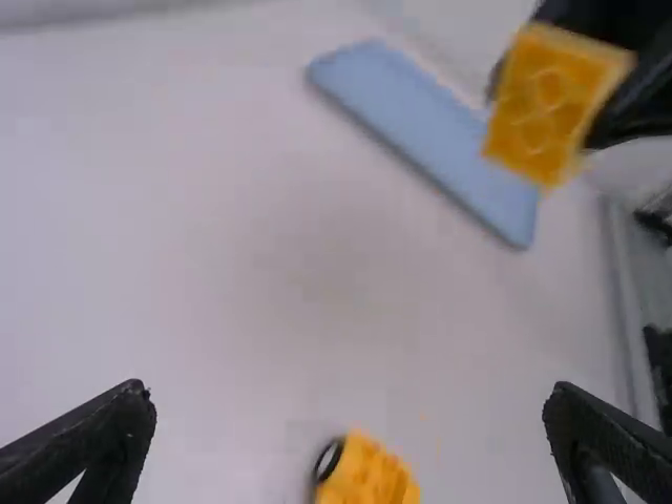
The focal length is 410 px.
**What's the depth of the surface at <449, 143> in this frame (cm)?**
63

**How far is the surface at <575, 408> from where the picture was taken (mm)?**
83

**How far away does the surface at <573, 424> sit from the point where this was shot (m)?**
0.08

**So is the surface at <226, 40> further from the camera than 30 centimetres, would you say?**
yep

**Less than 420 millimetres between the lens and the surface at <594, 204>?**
nope

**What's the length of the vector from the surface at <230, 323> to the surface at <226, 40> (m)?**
0.39

